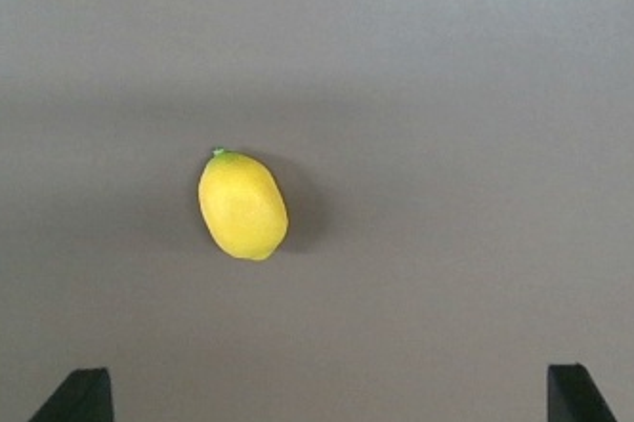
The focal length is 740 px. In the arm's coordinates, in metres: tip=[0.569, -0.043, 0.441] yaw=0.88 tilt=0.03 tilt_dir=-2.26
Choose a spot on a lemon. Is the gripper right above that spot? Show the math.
Lemon: at (243, 205)
Spot straight below the gripper: (378, 118)
Offset right in the image ≈ -0.100 m
Offset up in the image ≈ -0.056 m
Image right, in the arm's axes = (cos(yaw), sin(yaw)) = (cos(0.88), sin(0.88)) = (0.637, 0.771)
Image up, in the arm's axes = (-sin(yaw), cos(yaw)) = (-0.771, 0.637)
Move = offset right × image right + offset up × image up = -0.100 × (0.637, 0.771) + (-0.056) × (-0.771, 0.637) = (-0.021, -0.113) m
Goal = tip + move = (0.569, -0.043) + (-0.021, -0.113) = (0.548, -0.156) m
Length of the move = √((-0.021)² + (-0.113)²) = 0.115 m
Lined up (within 0.02 m)? 0.115 ≥ 0.02, so no
